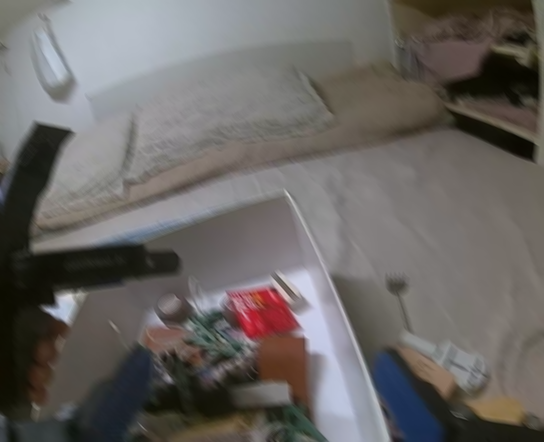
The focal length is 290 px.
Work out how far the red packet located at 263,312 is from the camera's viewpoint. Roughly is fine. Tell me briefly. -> Close to 12 in.
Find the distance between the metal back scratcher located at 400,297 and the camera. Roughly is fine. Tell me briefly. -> Around 13 in.
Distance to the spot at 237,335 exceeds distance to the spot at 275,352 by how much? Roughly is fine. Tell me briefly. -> The spot at 237,335 is 2 in farther back.
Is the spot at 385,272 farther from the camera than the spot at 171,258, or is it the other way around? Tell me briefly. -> The spot at 385,272 is the more distant one.
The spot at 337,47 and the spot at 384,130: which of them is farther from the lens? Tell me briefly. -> The farther one is the spot at 337,47.
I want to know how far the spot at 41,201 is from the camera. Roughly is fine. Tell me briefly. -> Close to 31 in.
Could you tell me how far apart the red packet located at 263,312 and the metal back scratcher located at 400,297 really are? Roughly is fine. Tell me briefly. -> 7 in or so.
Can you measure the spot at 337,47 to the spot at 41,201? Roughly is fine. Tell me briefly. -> 52 in
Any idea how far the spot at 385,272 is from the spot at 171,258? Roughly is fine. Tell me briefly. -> approx 12 in
